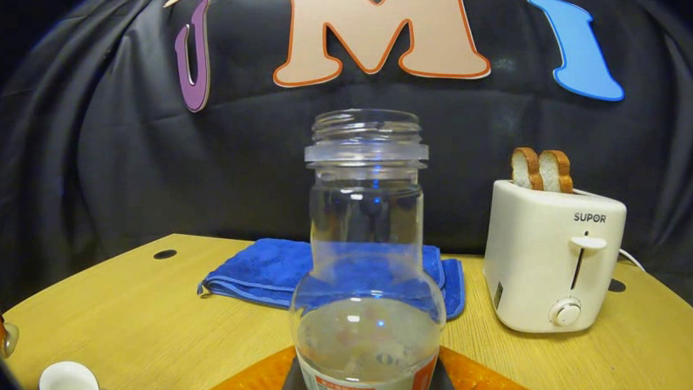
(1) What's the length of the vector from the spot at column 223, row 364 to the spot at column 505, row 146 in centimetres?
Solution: 50.0
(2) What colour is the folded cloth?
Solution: The folded cloth is blue.
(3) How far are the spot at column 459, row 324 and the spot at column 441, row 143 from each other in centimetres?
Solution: 30.3
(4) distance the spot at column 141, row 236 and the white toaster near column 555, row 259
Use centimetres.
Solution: 104.6
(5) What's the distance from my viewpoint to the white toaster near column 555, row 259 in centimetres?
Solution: 18.1
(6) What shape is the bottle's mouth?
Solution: Round
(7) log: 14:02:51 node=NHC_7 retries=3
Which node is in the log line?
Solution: NHC_7
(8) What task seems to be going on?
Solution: Handling an open plastic bottle
